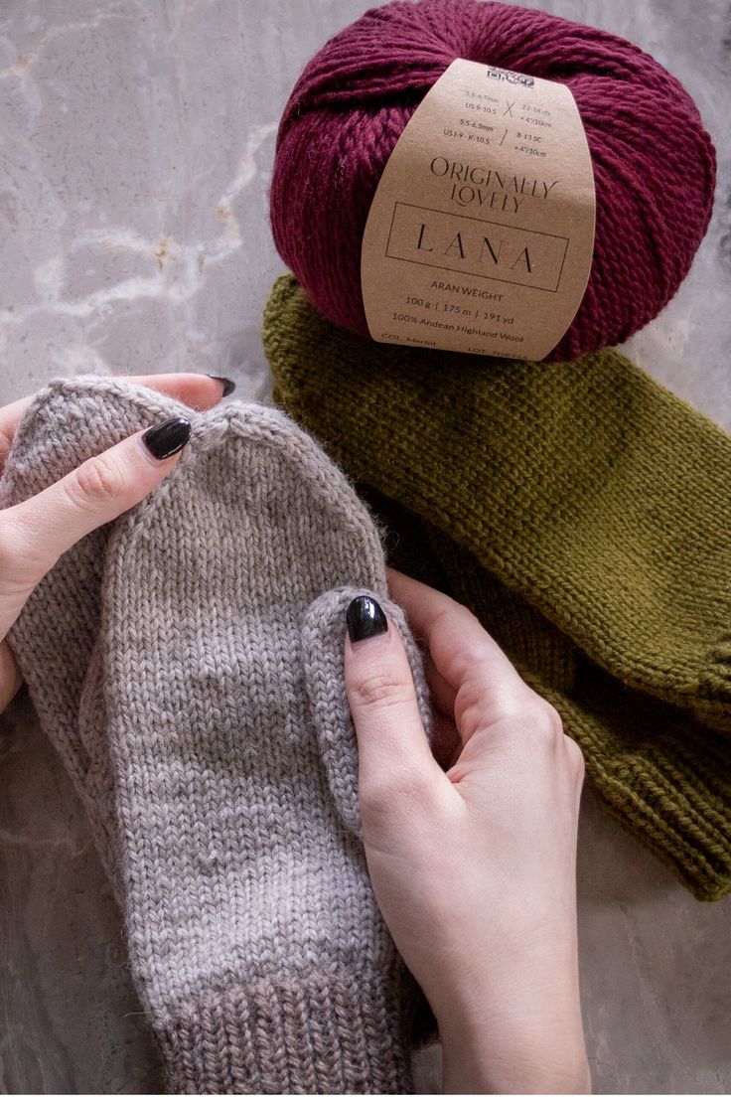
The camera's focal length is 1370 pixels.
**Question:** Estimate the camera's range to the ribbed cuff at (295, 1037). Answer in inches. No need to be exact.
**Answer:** It's roughly 18 in from the lens.

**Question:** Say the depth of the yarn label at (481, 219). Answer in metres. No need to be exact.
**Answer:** 0.43 m or so.

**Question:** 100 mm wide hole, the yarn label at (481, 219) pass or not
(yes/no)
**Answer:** Yes.

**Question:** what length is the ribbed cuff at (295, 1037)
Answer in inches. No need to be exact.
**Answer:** 3 in, roughly.

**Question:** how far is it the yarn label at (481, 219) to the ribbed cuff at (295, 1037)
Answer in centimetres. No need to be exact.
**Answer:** I get 27 cm.

